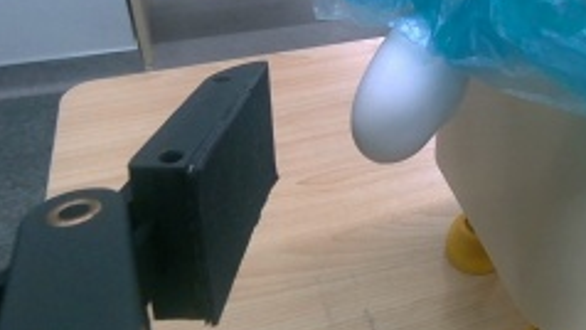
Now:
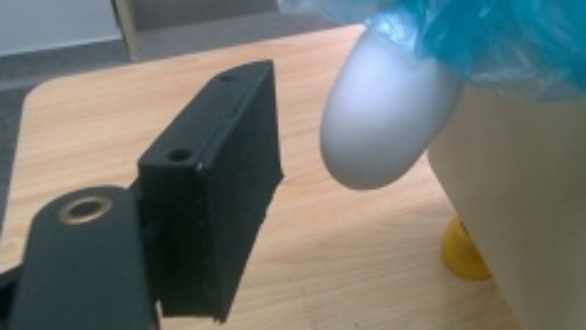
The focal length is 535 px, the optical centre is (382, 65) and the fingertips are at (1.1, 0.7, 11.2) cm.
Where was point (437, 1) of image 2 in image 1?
[446, 9]
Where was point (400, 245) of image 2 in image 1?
[407, 241]
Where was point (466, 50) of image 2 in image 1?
[469, 51]
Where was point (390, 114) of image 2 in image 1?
[404, 99]
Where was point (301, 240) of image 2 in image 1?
[315, 234]
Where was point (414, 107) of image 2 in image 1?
[428, 94]
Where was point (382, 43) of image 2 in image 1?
[403, 41]
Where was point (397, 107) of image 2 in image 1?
[415, 92]
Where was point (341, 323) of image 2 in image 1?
[352, 309]
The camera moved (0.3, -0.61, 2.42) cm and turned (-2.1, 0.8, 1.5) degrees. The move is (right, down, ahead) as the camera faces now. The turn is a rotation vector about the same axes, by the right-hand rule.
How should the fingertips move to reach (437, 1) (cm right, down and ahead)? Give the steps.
Same point in image 1: (446, 9)
Lens distortion: small
Without the rotation = (446, 9) rotated by (2.1, -0.8, -1.5) degrees = (437, -12)
Disparity in y = -12 - 1 = -13 px
Pixels from centre = -12 - 65 = -77 px
Depth = (focal length * move down - pixels from centre * move ahead) / disparity = (535 * (-0.61) - (-77) * 2.42) / (-13) = (-326.35 - (-186.34)) / (-13) = -140.01 / (-13) = 10.8 cm
Right of the camera = (x - centre x) * depth / focal length = (437 - 382) * 10.8 / 535 = 1.1 cm
Down from the camera = (y - centre y) * depth / focal length = (1 - 65) * 10.8 / 535 = -1.3 cm
Offset = (right, down, depth) - fingertips = (1.1, -1.3, 10.8) - (1.1, 0.7, 11.2) = (0.0, -2.0, -0.4) cm
Is that point where the fingertips would close? no
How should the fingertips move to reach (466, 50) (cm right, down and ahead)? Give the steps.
Same point in image 1: (469, 51)
Lens distortion: small
Without the rotation = (469, 51) rotated by (2.1, -0.8, -1.5) degrees = (461, 29)
Disparity in y = 29 - 50 = -21 px
Pixels from centre = 29 - 65 = -36 px
Depth = (focal length * move down - pixels from centre * move ahead) / disparity = (535 * (-0.61) - (-36) * 2.42) / (-21) = (-326.35 - (-87.12)) / (-21) = -239.23 / (-21) = 11.4 cm
Right of the camera = (x - centre x) * depth / focal length = (466 - 382) * 11.4 / 535 = 1.8 cm
Down from the camera = (y - centre y) * depth / focal length = (50 - 65) * 11.4 / 535 = -0.3 cm
Offset = (right, down, depth) - fingertips = (1.8, -0.3, 11.4) - (1.1, 0.7, 11.2) = (0.7, -1.0, 0.2) cm
Is that point where the fingertips would close? yes
